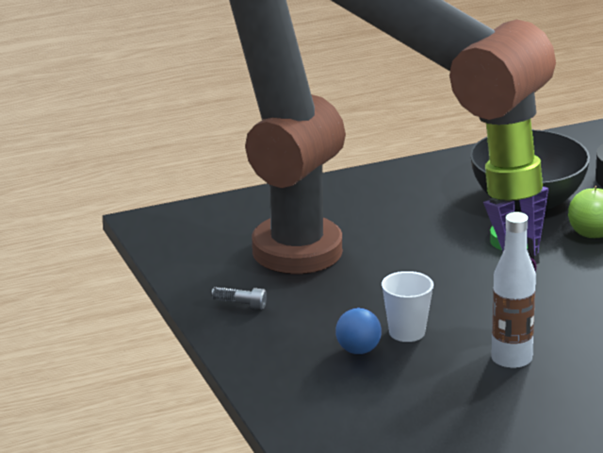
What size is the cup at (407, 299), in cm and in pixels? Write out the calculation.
Actual span ≈ 10.3 cm
Opposite edges: (407, 272), (407, 341)
Apparent span = 341 − 272 = 69 px
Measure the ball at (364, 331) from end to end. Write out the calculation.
Actual span ≈ 6.5 cm
Opposite edges: (336, 331), (381, 331)
Apparent span = 381 − 336 = 45 px
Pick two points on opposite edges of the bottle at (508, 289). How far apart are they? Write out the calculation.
Actual span ≈ 5.8 cm
Opposite edges: (494, 289), (534, 290)
Apparent span = √((534 − 494)² + (290 − 289)²) = 40 px
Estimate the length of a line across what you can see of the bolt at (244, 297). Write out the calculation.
Actual span ≈ 8.6 cm
Opposite edges: (212, 293), (266, 300)
Apparent span = √((266 − 212)² + (300 − 293)²) = 54 px
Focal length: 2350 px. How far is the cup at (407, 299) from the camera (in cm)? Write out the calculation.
Depth = focal length × actual span ÷ apparent span = 2350 × 10.3 ÷ 69 = 350.8 cm
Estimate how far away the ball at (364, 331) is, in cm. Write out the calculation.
Depth = focal length × actual span ÷ apparent span = 2350 × 6.5 ÷ 45 = 339.4 cm
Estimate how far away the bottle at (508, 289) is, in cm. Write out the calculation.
Depth = focal length × actual span ÷ apparent span = 2350 × 5.8 ÷ 40 = 340.8 cm
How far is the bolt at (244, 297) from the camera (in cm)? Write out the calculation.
Depth = focal length × actual span ÷ apparent span = 2350 × 8.6 ÷ 54 = 374.3 cm
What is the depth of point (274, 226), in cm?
367.3
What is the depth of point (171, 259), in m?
3.709
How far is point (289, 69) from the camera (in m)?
3.554
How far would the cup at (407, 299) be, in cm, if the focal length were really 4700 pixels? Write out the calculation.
Depth = focal length × actual span ÷ apparent span = 4700 × 10.3 ÷ 69 = 701.6 cm
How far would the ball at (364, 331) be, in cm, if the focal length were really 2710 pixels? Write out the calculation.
Depth = focal length × actual span ÷ apparent span = 2710 × 6.5 ÷ 45 = 391.4 cm
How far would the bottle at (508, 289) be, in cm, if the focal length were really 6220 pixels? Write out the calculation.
Depth = focal length × actual span ÷ apparent span = 6220 × 5.8 ÷ 40 = 901.9 cm
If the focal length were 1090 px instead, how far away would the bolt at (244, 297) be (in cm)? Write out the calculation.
Depth = focal length × actual span ÷ apparent span = 1090 × 8.6 ÷ 54 = 173.6 cm
